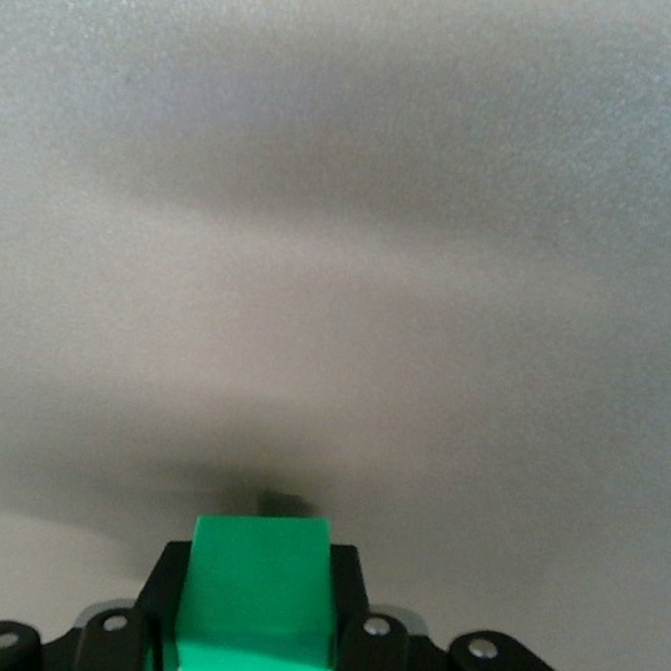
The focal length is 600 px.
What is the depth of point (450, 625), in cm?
17.8
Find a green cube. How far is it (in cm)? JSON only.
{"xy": [257, 616], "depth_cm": 12.6}
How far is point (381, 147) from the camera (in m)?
0.12
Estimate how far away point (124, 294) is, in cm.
13.5
